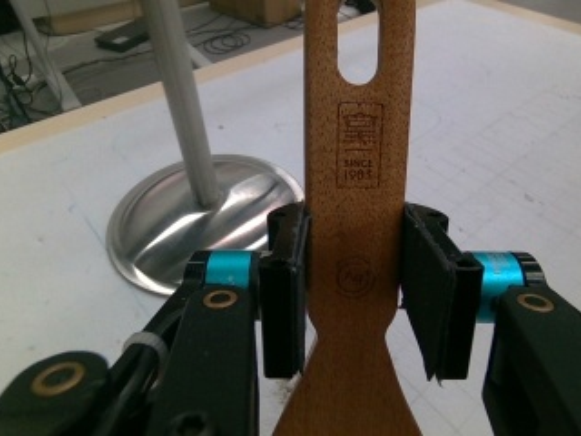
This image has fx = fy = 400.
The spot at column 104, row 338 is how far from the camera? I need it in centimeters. 24.0 centimetres
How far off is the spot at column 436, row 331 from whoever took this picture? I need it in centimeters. 7.1 centimetres
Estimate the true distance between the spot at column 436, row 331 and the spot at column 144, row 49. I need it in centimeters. 233.0 centimetres
